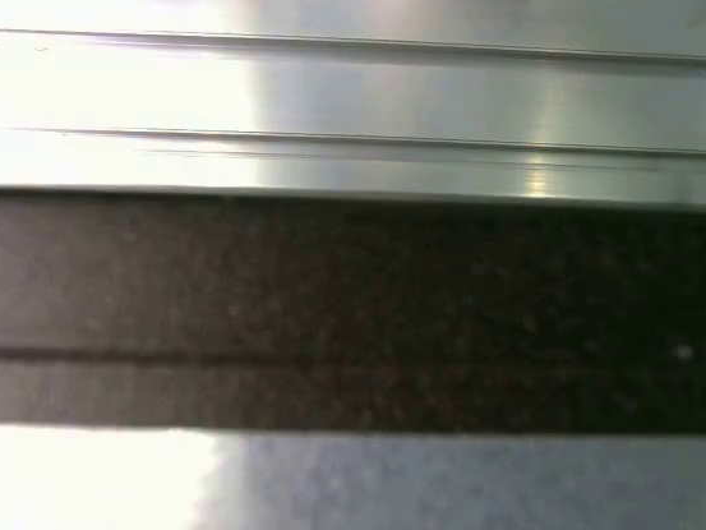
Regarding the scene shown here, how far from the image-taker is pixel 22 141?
0.200m

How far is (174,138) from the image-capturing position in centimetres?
20.1

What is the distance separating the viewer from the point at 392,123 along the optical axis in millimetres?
201

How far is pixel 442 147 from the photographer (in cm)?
20.0

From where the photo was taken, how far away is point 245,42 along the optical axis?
0.662 ft

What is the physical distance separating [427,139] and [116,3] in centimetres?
13.6

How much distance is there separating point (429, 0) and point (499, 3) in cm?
2.9

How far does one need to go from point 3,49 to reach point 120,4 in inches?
1.95

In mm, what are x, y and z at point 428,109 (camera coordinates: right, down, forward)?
(30, -62, 201)

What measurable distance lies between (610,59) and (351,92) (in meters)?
0.107

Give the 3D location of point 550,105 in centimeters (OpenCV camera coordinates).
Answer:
(8.0, -6.5, 20.1)

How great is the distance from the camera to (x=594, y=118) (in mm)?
201

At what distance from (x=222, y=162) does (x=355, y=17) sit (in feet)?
0.261

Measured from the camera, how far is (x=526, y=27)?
0.666 feet

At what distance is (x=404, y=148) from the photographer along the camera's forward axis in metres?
0.200

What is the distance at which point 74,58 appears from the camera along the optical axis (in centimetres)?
20.0

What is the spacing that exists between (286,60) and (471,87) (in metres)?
0.075

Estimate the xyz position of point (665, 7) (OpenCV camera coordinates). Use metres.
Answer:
(0.129, -0.107, 0.203)
